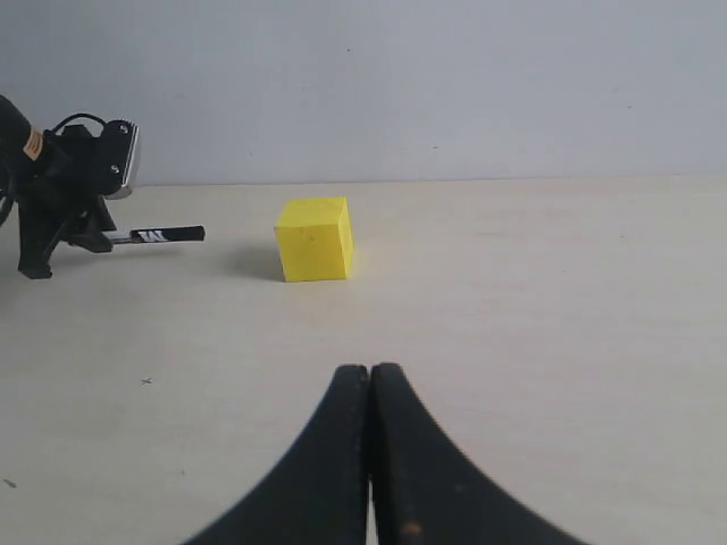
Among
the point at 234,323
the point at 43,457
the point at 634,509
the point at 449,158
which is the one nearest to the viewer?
the point at 634,509

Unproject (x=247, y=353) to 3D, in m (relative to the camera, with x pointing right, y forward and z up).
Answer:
(-0.087, 0.424, -0.078)

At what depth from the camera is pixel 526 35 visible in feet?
1.935

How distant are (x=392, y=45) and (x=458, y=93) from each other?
0.091m

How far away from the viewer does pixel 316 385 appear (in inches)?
15.13

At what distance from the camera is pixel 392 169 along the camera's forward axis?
0.699m

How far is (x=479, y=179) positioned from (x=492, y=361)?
0.335 metres

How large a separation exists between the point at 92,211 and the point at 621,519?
46.3 cm

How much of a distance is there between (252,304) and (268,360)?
0.081 metres

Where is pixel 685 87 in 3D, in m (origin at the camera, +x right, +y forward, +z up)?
(0.331, 0.579, 0.166)

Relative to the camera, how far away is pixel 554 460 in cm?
30.9

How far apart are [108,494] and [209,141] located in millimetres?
517

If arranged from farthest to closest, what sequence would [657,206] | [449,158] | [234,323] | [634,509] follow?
[449,158], [657,206], [234,323], [634,509]

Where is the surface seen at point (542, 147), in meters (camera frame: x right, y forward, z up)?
(0.206, 0.641, 0.117)

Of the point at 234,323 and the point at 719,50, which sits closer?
the point at 234,323

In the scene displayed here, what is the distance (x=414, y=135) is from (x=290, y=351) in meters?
0.351

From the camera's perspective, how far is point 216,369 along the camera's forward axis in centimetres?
41.2

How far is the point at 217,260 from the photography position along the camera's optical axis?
0.567m

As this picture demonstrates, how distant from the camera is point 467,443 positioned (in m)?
0.318

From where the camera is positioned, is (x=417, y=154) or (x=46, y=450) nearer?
(x=46, y=450)

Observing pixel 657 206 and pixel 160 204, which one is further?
pixel 160 204

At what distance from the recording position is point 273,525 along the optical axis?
6.4 centimetres

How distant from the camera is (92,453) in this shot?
1.147 ft
